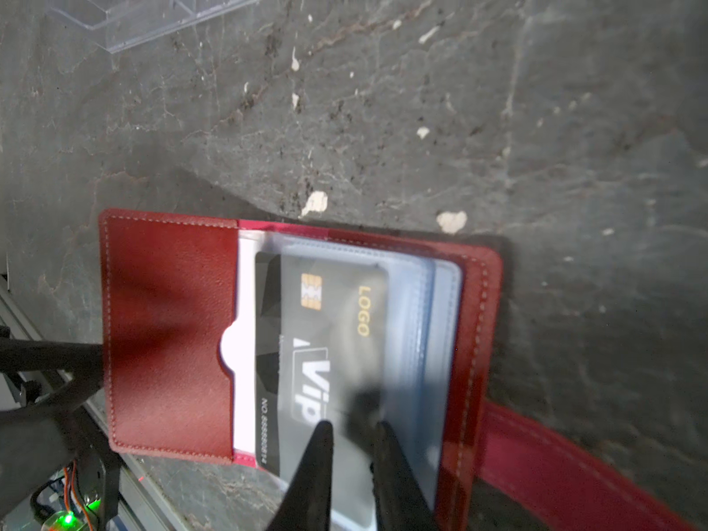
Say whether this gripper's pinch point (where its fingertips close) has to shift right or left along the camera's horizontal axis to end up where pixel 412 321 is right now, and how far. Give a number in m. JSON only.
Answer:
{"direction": "right", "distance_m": 0.017}

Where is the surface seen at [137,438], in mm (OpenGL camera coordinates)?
(-98, -73, -135)

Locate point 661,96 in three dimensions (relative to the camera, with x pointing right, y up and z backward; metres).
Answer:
(0.066, 0.034, -0.064)

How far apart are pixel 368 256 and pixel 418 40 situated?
0.06 meters

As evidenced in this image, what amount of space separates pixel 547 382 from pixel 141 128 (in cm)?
23.0

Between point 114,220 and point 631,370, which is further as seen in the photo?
point 114,220

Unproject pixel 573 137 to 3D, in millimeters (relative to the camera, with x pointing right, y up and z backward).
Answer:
(53, 29, -72)

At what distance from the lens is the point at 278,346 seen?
112 mm

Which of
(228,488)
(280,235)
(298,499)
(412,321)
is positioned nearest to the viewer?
(298,499)

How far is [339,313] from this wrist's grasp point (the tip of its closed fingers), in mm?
36

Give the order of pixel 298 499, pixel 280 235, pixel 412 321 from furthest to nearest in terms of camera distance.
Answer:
pixel 280 235
pixel 412 321
pixel 298 499

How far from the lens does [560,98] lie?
7.3 centimetres

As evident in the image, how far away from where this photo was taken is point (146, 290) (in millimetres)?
126

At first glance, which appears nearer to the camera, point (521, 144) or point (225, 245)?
point (521, 144)

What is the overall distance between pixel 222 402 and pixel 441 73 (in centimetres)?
14.2

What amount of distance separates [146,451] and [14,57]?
410 millimetres

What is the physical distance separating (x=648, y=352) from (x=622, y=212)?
30 millimetres

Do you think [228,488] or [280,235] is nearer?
[280,235]

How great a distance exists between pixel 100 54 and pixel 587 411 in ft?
1.02

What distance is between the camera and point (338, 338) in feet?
0.32

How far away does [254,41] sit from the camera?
4.93 inches

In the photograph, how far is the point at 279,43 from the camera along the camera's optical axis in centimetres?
11.8

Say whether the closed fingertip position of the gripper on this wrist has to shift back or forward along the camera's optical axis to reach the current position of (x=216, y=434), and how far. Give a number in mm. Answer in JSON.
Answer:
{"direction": "forward", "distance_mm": 36}

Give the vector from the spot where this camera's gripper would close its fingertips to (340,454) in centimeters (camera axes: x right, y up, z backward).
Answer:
(-0.4, -1.0, -0.7)

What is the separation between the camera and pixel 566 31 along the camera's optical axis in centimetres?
7.1

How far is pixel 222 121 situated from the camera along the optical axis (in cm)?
13.9

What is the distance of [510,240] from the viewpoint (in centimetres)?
8.0
